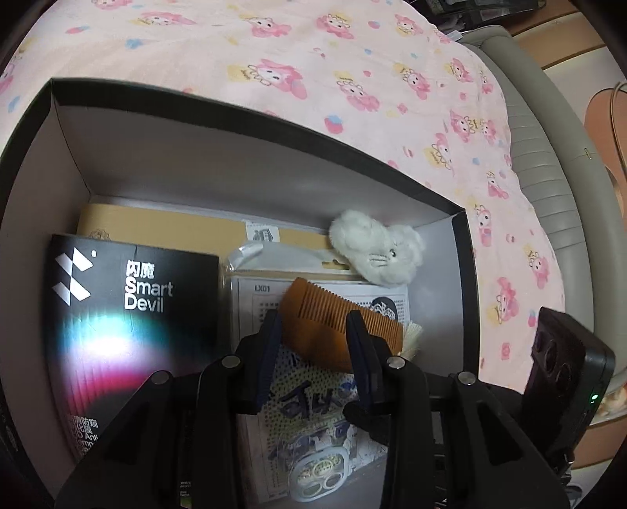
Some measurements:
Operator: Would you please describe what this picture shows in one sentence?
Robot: A black two-fingered gripper reaches into an open box holding a brown comb, a fluffy white item, a black Smart Devil package and other small things, all on a pink patterned cloth beside a grey padded seat.
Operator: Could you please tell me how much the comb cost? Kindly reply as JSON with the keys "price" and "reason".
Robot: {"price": null, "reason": "The photo does not show what the comb cost."}
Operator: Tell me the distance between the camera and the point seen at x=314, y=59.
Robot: Its depth is about 280 mm.
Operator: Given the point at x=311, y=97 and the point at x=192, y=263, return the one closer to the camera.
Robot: The point at x=192, y=263 is closer.
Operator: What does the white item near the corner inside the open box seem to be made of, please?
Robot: It seems to be made of soft, fluffy plush or faux fur.
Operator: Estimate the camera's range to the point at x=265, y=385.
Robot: Estimated at 77 mm.
